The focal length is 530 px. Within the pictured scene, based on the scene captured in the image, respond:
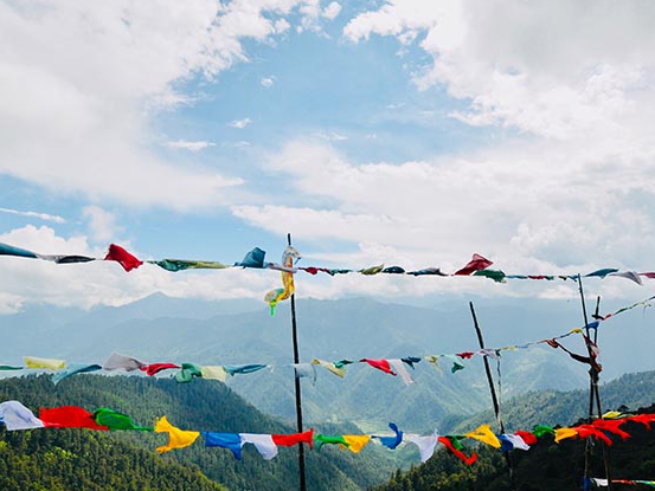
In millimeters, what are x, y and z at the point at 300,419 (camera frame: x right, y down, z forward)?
(-525, 3242, 10055)

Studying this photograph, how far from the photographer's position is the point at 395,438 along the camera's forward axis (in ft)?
28.2

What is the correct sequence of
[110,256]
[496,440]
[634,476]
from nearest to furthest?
[110,256], [496,440], [634,476]

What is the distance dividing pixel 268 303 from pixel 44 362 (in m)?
4.23

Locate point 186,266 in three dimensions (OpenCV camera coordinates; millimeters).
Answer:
(-2022, 300, 7539)

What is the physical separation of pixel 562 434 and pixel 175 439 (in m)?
8.08

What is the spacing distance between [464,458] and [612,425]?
3816 millimetres

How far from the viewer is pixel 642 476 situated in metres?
41.2

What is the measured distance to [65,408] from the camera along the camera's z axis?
6.69 metres

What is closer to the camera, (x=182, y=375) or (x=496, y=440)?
(x=182, y=375)

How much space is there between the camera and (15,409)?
6482 mm

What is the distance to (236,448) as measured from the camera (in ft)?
25.1

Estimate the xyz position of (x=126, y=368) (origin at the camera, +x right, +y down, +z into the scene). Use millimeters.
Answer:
(-2937, 1785, 7713)

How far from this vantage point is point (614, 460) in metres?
49.6

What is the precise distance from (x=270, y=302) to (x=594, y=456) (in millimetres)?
54369

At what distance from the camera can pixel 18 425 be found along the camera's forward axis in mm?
6281

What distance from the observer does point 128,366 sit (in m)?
7.54

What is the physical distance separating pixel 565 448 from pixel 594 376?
2126 inches

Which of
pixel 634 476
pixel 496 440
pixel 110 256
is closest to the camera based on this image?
pixel 110 256

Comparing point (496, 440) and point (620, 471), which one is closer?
point (496, 440)

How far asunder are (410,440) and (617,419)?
18.8 ft

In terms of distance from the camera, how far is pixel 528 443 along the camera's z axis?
10813 millimetres

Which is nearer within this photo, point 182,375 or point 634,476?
point 182,375
